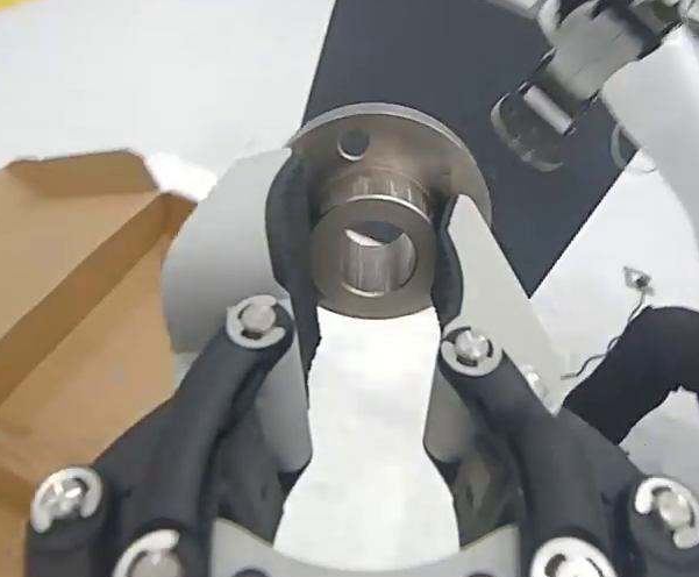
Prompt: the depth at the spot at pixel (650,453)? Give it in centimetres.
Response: 153.4 cm

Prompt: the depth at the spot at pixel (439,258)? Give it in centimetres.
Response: 11.7 cm

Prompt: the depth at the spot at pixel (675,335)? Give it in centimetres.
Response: 112.2 cm

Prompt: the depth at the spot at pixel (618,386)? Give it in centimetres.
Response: 123.2 cm

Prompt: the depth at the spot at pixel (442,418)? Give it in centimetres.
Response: 9.3 cm

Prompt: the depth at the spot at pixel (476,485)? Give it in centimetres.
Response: 8.8 cm

